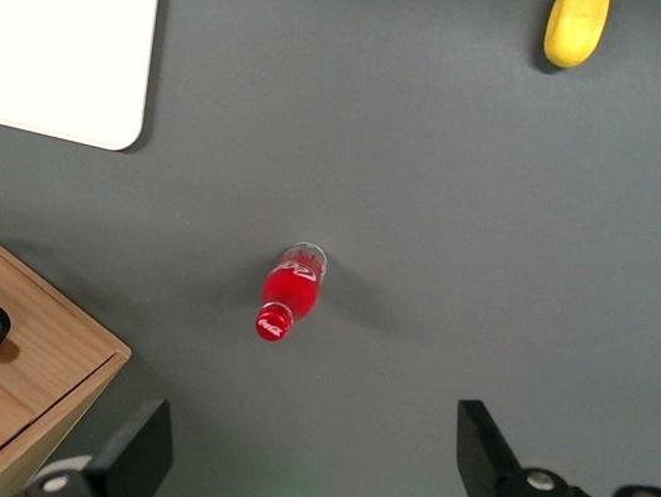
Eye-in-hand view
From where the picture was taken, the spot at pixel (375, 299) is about 589 millimeters away.
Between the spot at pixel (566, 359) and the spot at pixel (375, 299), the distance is 247 millimeters.
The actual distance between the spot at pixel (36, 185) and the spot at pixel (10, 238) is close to 79 millimeters.
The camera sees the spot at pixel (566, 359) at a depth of 592 millimeters.
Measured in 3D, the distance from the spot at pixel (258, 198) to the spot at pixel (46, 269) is 287 millimeters.
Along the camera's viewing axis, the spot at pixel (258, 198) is 568 millimeters out.
